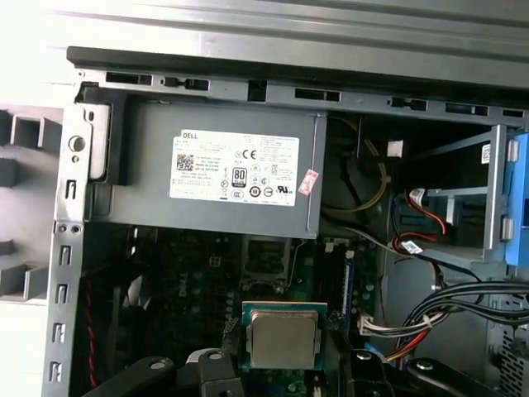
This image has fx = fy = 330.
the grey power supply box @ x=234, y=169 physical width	7.8 centimeters.
